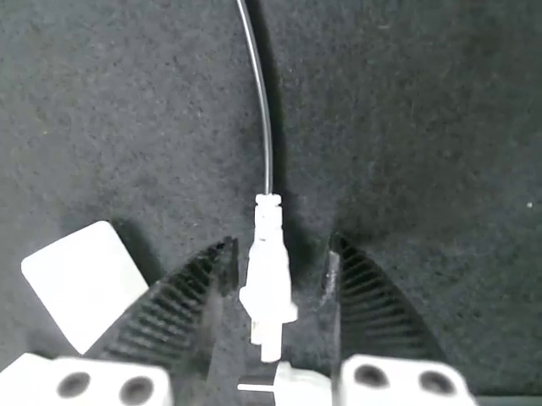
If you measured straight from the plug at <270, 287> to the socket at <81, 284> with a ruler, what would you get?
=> 78 mm
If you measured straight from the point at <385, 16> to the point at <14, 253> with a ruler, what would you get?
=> 191 mm
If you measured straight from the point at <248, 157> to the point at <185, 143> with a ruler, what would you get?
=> 25 mm
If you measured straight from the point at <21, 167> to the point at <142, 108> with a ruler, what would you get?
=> 67 mm
